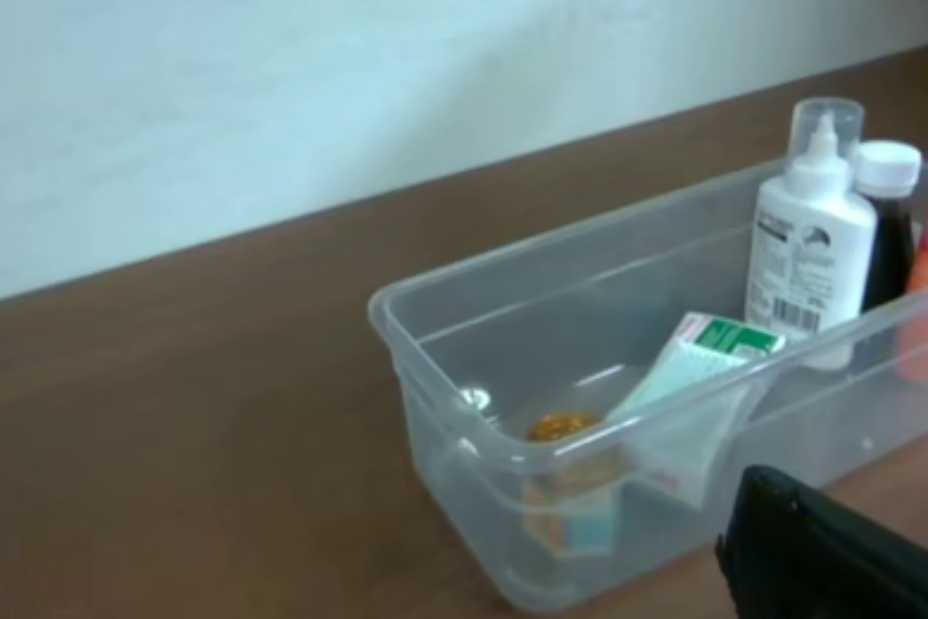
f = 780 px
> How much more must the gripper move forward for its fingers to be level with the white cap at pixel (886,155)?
0.302 meters
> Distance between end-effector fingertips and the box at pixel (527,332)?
0.323 meters
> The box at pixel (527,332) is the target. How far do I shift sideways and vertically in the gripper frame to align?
right: 0.087 meters, down: 0.150 meters
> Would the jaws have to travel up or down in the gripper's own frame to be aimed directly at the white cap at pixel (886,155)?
down
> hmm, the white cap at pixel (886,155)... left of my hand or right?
right
